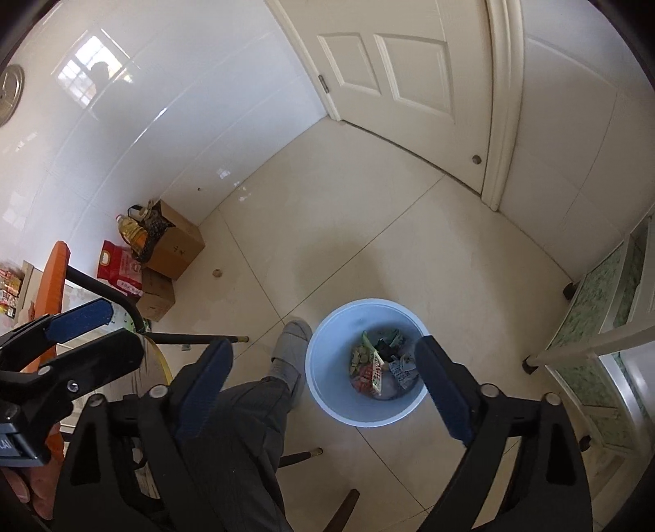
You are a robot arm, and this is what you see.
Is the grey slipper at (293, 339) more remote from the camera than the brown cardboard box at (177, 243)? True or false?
false
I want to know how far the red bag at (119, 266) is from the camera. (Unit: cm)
about 91.3 cm
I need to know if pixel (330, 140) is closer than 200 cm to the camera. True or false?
true
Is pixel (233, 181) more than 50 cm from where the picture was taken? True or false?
true
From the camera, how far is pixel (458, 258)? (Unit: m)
about 0.678 m
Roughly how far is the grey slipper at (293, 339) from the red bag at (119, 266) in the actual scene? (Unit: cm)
about 91.6 cm
